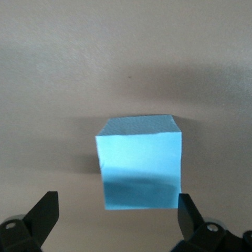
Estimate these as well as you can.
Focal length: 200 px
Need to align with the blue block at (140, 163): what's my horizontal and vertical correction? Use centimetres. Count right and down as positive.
[+1.7, -4.0]

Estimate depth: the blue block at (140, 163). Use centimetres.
14.0

